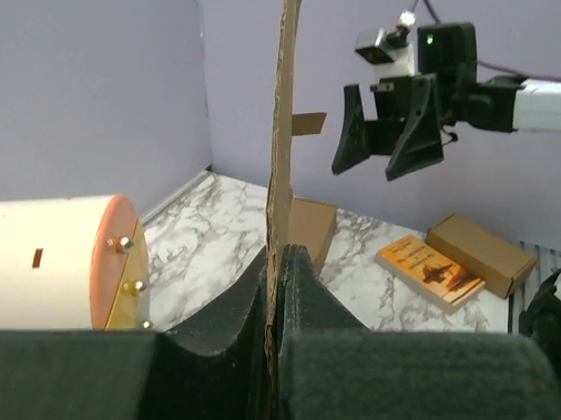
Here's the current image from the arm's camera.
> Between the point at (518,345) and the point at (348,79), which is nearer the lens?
The point at (518,345)
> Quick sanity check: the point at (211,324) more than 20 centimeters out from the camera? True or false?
False
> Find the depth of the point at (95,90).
74.7 centimeters
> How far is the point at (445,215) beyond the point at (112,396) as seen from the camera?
89.6 centimeters
